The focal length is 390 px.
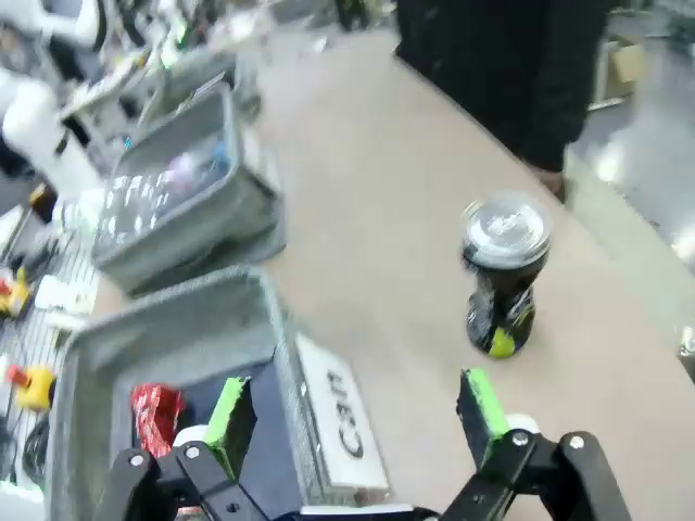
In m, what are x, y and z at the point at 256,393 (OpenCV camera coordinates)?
(-0.078, 0.107, 0.320)

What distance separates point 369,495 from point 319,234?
288 millimetres

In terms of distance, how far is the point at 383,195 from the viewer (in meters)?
0.464

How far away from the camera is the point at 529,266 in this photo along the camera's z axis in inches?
8.31

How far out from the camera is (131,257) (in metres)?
0.381

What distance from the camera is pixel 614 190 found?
4.861 ft

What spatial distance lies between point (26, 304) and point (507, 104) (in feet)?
3.624

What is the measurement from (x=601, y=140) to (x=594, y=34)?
1720 millimetres

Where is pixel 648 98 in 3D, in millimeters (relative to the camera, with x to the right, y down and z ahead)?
(2051, -1166, 1923)

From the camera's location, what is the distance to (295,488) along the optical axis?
25.8 centimetres

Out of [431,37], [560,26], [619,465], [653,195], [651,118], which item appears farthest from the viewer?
[651,118]

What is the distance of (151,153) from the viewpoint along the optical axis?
57.7 cm

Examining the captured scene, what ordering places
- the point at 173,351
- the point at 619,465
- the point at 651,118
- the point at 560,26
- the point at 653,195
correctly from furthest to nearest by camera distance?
the point at 651,118
the point at 653,195
the point at 560,26
the point at 173,351
the point at 619,465

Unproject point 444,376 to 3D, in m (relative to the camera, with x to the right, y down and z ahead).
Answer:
(0.077, 0.086, 0.300)

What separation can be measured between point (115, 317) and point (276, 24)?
6.871ft

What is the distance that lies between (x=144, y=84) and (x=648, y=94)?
3213 millimetres

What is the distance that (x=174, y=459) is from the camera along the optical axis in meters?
0.093

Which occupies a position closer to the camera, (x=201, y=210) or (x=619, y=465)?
(x=619, y=465)

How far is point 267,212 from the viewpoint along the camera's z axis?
454 mm

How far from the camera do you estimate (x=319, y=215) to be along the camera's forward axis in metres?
0.467

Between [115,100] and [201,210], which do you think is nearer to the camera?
[201,210]

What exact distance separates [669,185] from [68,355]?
220.5 centimetres

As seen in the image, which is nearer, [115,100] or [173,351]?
[173,351]
